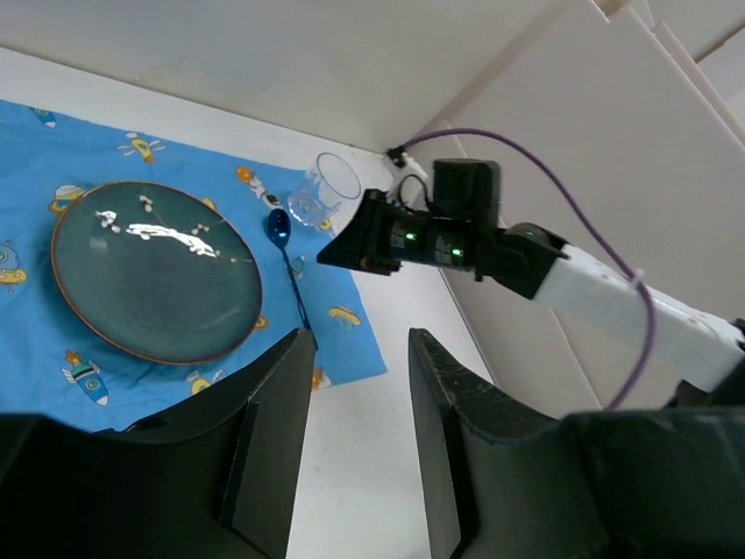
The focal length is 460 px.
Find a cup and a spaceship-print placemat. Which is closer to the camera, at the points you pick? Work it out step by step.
Cup: at (330, 185), depth ≈ 64.9 cm
Spaceship-print placemat: at (61, 372), depth ≈ 38.0 cm
Depths: 38.0 < 64.9
Closer: spaceship-print placemat
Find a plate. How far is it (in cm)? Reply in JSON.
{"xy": [151, 267], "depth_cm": 47.9}
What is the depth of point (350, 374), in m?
0.621
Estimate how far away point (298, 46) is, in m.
0.656
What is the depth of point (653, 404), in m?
0.774
